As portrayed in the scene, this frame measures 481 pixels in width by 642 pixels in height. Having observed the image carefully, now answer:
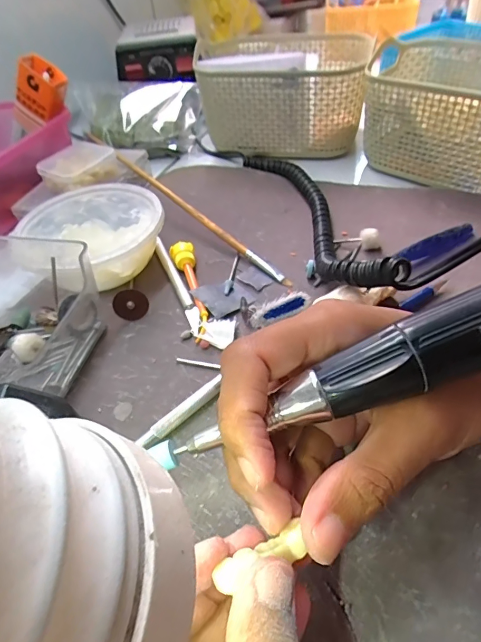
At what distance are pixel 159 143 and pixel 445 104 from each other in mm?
271

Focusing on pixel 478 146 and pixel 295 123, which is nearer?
pixel 478 146

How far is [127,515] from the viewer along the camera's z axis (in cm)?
6.9

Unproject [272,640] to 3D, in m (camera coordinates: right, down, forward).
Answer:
(0.009, 0.085, 0.112)

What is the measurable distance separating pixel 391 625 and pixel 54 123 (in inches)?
18.37

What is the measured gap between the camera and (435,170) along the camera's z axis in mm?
357

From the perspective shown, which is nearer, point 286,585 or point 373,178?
point 286,585

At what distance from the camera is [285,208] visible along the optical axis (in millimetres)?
367

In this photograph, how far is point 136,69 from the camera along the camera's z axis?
501mm

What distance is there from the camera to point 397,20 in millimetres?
652

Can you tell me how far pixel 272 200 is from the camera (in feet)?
1.239

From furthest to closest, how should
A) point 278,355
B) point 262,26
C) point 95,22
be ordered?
point 262,26 > point 95,22 > point 278,355

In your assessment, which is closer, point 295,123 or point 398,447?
point 398,447

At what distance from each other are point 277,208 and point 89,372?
0.690 ft

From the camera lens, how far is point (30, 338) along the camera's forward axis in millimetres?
251

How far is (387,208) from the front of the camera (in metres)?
0.352

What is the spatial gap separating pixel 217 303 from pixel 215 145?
24.7 cm

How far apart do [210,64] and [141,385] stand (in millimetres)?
310

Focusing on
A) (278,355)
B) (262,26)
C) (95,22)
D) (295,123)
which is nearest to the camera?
(278,355)

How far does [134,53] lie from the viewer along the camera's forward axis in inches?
19.36

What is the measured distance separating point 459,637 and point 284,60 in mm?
403

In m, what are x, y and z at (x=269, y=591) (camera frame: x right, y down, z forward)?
(0.008, 0.077, 0.120)

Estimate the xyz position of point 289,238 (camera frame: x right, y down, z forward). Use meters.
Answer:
(0.039, -0.066, 0.337)
